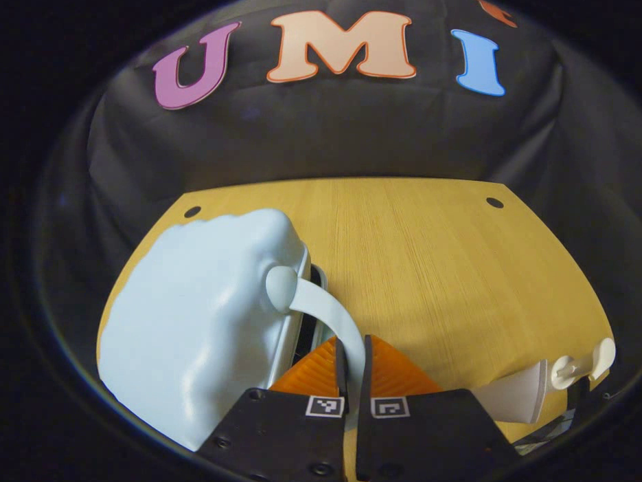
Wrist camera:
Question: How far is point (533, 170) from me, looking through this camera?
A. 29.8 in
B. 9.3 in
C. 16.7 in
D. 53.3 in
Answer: C.

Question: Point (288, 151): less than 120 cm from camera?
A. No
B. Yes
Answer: B.

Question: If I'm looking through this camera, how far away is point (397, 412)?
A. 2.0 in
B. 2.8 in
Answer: A.

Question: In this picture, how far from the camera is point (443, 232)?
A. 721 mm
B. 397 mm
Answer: B.

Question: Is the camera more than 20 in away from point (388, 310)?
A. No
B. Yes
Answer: A.

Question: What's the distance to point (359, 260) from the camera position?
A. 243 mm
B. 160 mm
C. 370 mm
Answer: C.

